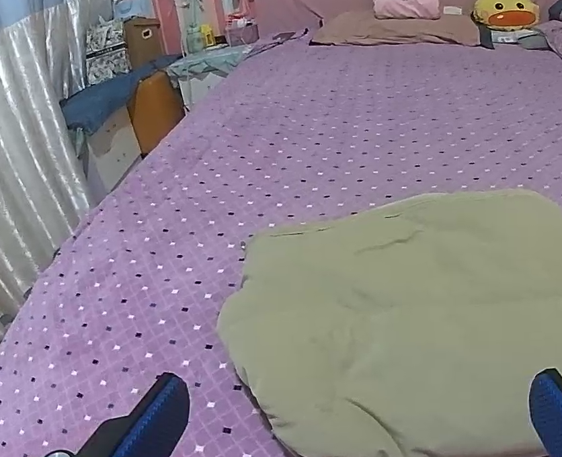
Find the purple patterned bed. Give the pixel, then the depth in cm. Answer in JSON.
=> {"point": [370, 128], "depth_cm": 89}
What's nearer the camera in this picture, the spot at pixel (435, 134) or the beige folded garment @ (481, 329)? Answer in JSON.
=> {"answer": "beige folded garment @ (481, 329)"}
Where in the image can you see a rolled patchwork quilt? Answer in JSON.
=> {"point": null}
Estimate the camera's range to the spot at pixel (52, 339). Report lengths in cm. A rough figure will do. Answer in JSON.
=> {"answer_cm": 54}
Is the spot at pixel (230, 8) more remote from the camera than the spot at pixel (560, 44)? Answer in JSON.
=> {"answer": true}
